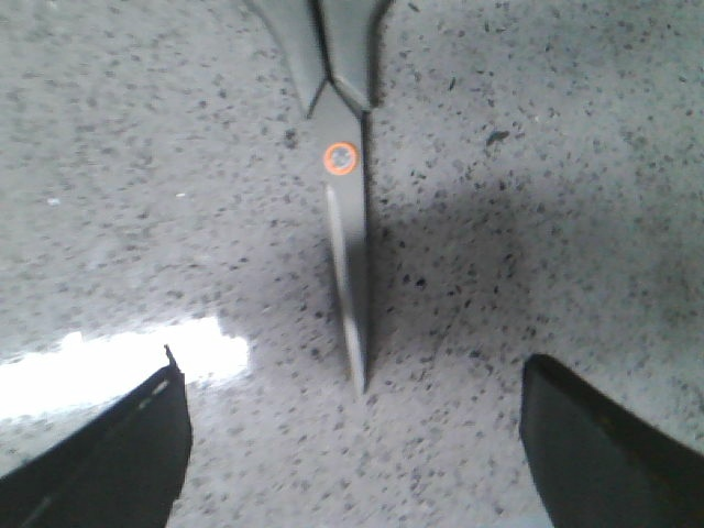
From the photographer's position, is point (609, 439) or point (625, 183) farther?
point (625, 183)

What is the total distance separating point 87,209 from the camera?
184mm

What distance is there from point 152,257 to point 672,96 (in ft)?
0.608

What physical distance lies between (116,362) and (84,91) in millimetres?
92

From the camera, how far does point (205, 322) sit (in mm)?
186

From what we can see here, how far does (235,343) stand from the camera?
186mm

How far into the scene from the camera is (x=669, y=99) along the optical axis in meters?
0.185

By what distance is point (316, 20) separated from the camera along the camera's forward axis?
17.5 cm

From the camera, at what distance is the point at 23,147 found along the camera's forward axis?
182 millimetres

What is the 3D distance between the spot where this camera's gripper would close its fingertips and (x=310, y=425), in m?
0.078

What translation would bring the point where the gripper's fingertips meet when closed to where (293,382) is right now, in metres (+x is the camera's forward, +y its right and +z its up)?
(0.070, -0.023, -0.013)

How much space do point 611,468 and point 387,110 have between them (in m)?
0.135

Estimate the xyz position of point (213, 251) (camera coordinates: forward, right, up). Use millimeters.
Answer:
(185, -49, 0)

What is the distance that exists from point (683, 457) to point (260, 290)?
0.445 ft

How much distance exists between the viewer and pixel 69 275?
0.184 metres

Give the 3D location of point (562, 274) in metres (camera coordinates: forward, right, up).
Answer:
(0.186, 0.071, -0.008)

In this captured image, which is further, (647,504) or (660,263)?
(660,263)

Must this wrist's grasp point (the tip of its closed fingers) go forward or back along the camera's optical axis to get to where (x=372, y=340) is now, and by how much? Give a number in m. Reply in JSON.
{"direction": "forward", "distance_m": 0.069}

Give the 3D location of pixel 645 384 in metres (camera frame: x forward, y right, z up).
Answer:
(0.189, 0.100, -0.046)

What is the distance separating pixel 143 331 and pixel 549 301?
14.0 cm

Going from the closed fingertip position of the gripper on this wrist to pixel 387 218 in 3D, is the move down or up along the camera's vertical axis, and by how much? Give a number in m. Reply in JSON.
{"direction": "up", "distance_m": 0.044}

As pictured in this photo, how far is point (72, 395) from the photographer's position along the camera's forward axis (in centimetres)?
18.6

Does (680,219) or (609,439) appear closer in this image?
(609,439)

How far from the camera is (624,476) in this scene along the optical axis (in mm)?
74

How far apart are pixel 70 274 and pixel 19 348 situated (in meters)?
0.031
